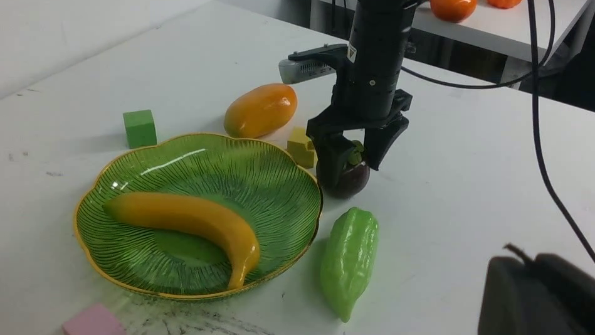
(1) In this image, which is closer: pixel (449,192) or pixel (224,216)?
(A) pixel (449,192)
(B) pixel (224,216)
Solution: (B) pixel (224,216)
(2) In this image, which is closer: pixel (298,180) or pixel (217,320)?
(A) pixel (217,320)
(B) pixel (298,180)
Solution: (A) pixel (217,320)
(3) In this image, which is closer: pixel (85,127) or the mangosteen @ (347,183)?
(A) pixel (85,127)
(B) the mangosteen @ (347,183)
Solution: (B) the mangosteen @ (347,183)
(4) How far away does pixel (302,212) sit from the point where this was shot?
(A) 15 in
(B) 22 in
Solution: (B) 22 in
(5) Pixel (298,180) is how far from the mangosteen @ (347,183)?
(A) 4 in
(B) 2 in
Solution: (B) 2 in
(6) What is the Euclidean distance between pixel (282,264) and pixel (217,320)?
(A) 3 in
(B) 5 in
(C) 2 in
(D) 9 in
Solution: (A) 3 in
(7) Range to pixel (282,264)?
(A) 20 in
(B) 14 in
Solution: (A) 20 in
